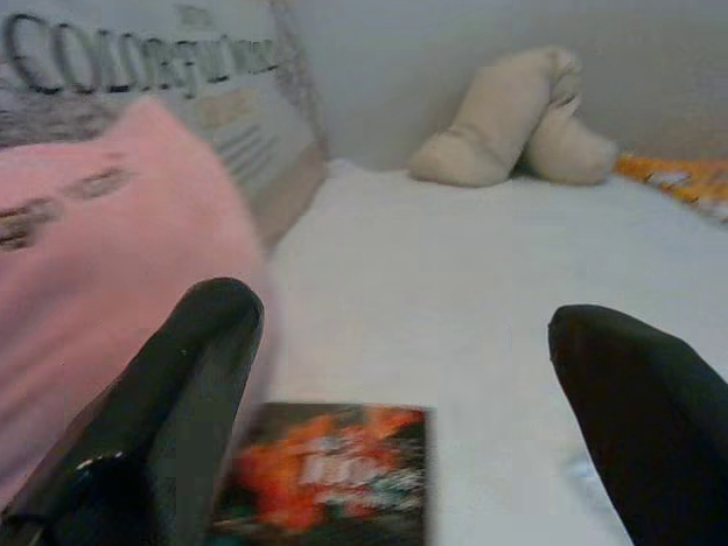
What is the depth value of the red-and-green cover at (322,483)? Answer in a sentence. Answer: The red-and-green cover at (322,483) is at a depth of 32.6 cm.
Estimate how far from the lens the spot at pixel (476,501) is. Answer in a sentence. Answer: The distance from the camera to the spot at pixel (476,501) comes out to 31.6 cm.
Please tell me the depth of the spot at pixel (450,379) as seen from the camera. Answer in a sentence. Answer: The estimated depth of the spot at pixel (450,379) from the camera is 43.9 cm.
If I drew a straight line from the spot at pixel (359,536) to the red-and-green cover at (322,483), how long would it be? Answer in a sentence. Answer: The estimated distance from the red-and-green cover at (322,483) to the spot at pixel (359,536) is 4.7 cm.
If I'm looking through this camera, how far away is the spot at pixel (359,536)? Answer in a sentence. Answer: The spot at pixel (359,536) has a depth from the camera of 29.1 cm.
